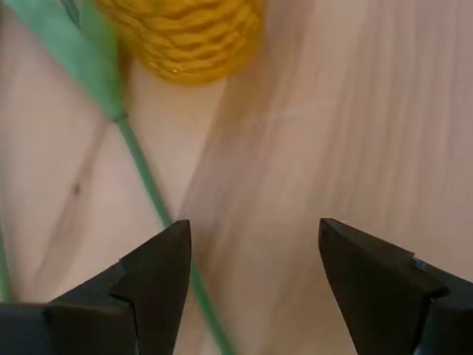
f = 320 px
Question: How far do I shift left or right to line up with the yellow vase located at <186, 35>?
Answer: Left: 2.3 centimetres

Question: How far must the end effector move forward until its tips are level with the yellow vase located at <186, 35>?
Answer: 2.1 centimetres

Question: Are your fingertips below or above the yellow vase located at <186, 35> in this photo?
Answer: Below

